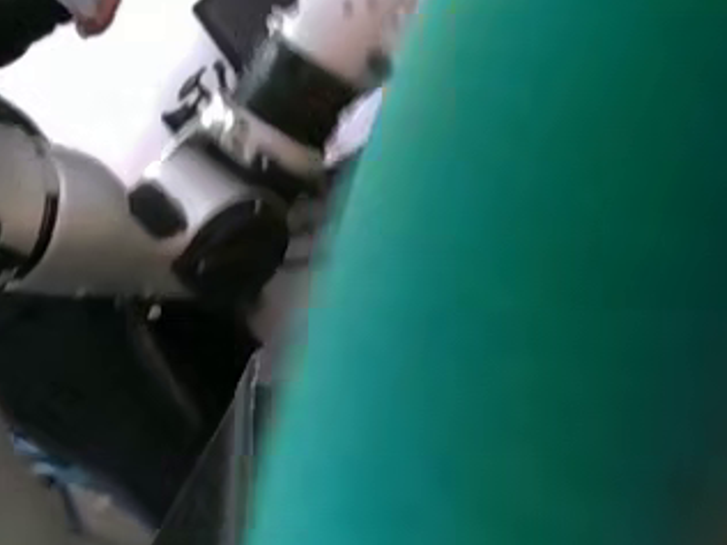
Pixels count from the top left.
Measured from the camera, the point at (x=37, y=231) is 36.4 centimeters away.
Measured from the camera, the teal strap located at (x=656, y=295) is 5.3 centimeters away.
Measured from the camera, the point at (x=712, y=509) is 6.2 centimeters away.
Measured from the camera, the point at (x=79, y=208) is 37.8 centimeters away.
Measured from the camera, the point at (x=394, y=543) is 5.3 centimeters away.
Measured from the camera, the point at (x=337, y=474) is 5.4 centimeters away.
